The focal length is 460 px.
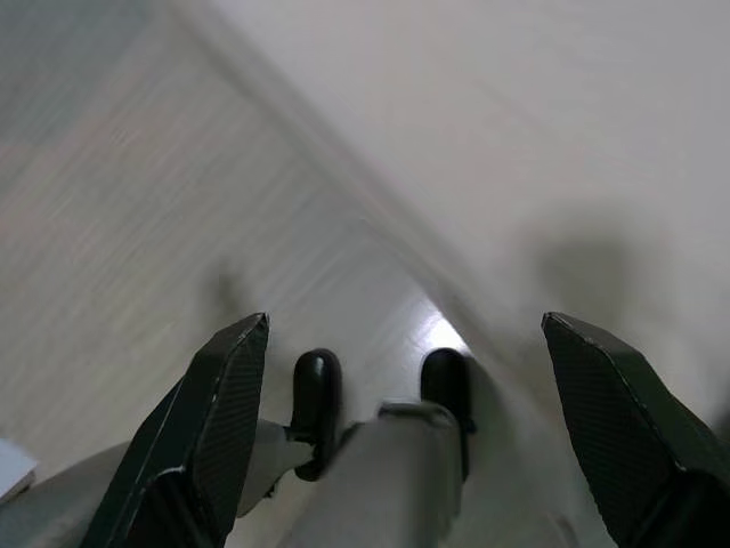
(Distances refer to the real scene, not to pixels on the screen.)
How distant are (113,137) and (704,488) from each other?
1.012 meters

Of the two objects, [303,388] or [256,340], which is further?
[303,388]

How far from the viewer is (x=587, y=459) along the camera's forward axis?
0.090 meters

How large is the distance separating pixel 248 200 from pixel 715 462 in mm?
760

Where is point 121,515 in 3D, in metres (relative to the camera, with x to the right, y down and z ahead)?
(-0.033, 0.033, 0.062)

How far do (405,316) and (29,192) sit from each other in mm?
801

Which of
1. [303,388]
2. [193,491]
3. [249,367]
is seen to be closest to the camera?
[193,491]

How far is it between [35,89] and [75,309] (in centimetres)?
46.4

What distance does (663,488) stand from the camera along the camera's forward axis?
0.223 ft

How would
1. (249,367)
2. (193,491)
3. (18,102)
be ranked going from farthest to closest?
1. (18,102)
2. (249,367)
3. (193,491)

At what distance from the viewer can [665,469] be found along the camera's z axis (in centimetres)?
6.7

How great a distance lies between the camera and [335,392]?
2.285 ft

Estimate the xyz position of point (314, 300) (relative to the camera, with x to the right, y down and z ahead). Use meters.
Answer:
(-0.079, 0.052, 0.726)

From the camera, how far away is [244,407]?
3.60 inches

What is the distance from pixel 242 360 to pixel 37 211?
1039 millimetres

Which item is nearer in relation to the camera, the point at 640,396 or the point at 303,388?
the point at 640,396

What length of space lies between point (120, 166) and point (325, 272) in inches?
18.58

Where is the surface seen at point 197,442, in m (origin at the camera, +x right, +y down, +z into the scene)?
(-0.025, 0.027, 0.070)

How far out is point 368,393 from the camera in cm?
69.6

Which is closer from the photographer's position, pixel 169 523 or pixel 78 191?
pixel 169 523

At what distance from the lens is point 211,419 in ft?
0.244

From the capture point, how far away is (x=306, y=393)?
681 millimetres

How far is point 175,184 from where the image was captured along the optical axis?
0.826 m
